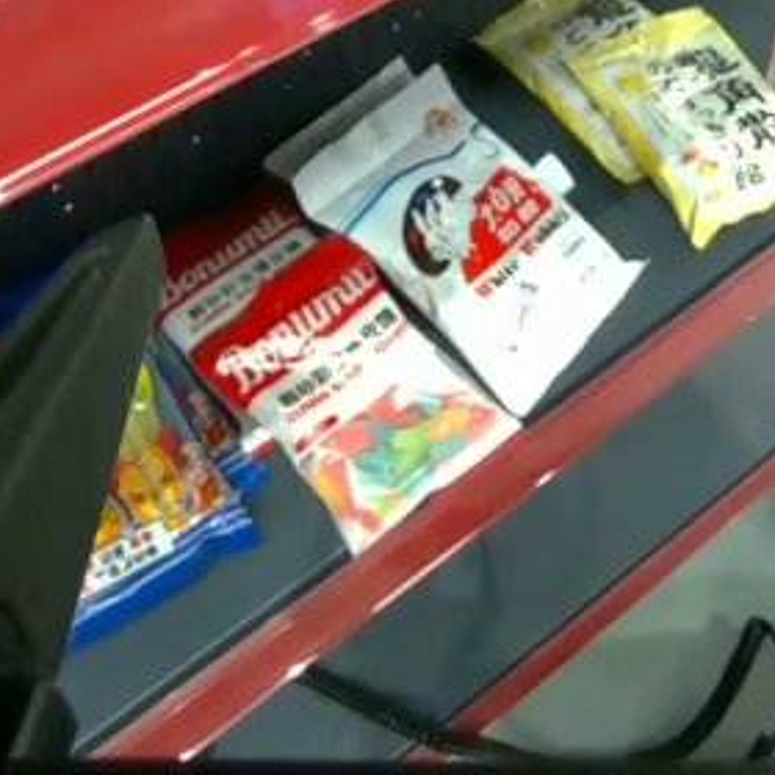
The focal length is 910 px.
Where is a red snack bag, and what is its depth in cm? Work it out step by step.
Pixel: (325, 361)
Edge pixels: (264, 287), (435, 486)
Apparent span = √((435 - 264)² + (486 - 287)²) = 262 px
True span ≈ 16.5 cm
Distance from the camera = focal length · true span / apparent span = 910 · 16.5 / 262 = 57.3 cm
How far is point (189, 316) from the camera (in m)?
0.59
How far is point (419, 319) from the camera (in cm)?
59.8
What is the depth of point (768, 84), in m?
0.68
